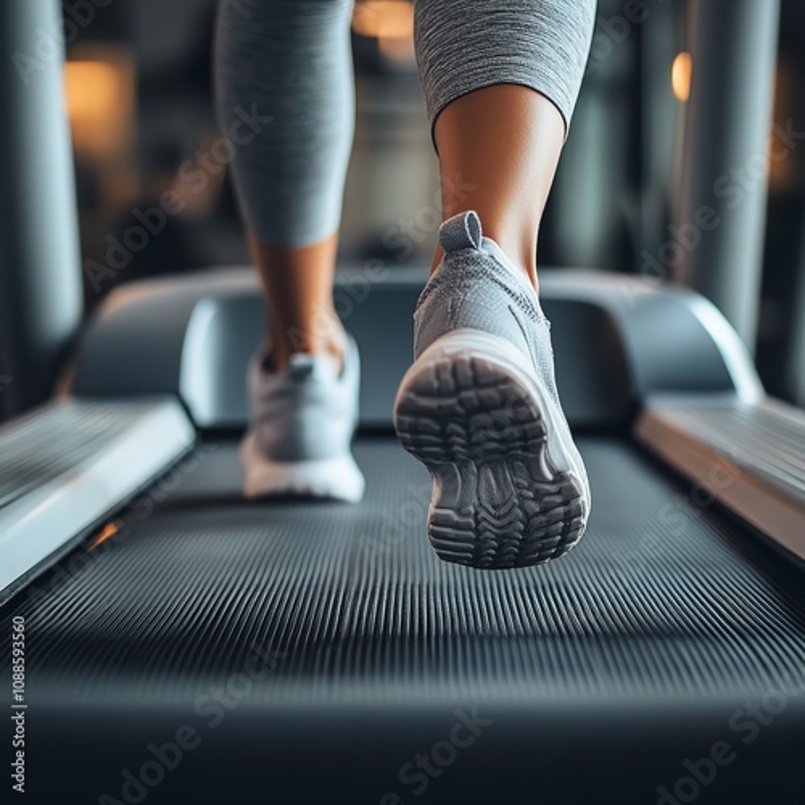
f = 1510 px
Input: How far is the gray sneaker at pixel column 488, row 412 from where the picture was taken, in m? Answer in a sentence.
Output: The camera sees the gray sneaker at pixel column 488, row 412 at a depth of 0.960 metres.
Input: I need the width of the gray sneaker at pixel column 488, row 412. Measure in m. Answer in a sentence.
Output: The real-world width of the gray sneaker at pixel column 488, row 412 is close to 0.108 metres.
